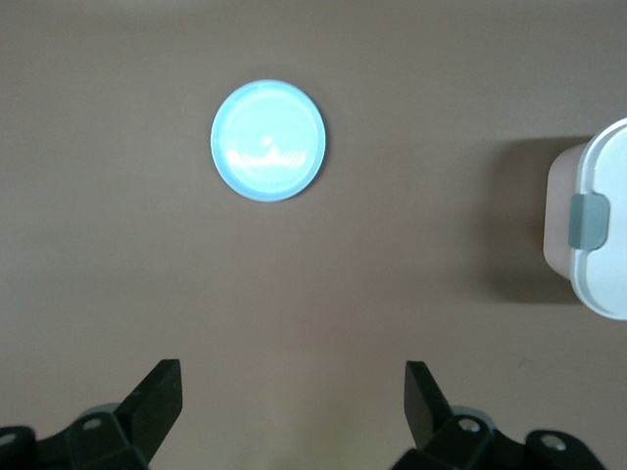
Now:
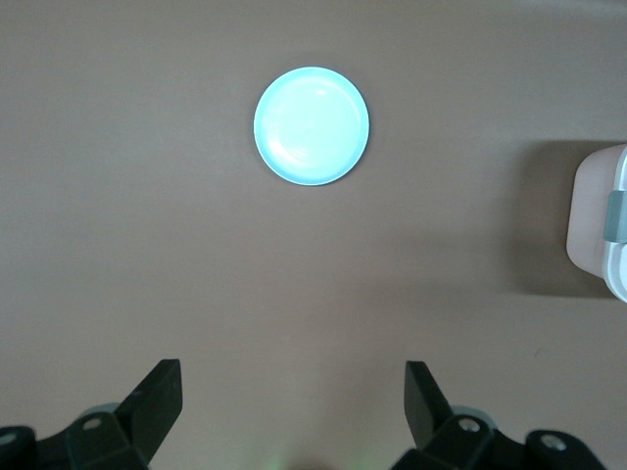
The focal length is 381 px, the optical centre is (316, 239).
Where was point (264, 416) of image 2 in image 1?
[243, 433]
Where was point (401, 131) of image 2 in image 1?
[361, 139]
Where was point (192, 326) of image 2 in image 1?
[167, 345]
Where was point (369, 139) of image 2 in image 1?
[327, 149]
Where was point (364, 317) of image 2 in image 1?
[337, 331]
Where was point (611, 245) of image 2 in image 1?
[577, 252]
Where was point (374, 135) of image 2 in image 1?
[332, 145]
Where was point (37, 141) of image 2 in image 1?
[9, 171]
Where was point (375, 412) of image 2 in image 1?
[354, 428]
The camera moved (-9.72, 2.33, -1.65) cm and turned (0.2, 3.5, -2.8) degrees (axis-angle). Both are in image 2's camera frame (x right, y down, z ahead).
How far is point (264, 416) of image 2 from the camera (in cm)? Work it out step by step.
In image 1: (243, 433)
Lens distortion: small
Without the rotation = (243, 433) rotated by (-0.2, -3.5, 2.8) degrees = (209, 433)
Disparity in x = 209 - 264 = -55 px
Pixels from centre = 209 - 316 = -107 px
Depth = (focal length × move right - pixels from centre × move ahead) / disparity = (381 × (-9.72) - (-107) × (-1.65)) / (-55) = (-3703.32 - 176.55) / (-55) = -3879.87 / (-55) = 70.5 cm
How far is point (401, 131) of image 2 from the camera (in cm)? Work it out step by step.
In image 1: (361, 139)
Lens distortion: small
Without the rotation = (361, 139) rotated by (-0.2, -3.5, 2.8) degrees = (342, 143)
Disparity in x = 342 - 401 = -59 px
Pixels from centre = 342 - 316 = 26 px
Depth = (focal length × move right - pixels from centre × move ahead) / disparity = (381 × (-9.72) - 26 × (-1.65)) / (-59) = (-3703.32 - (-42.9)) / (-59) = -3660.42 / (-59) = 62.0 cm
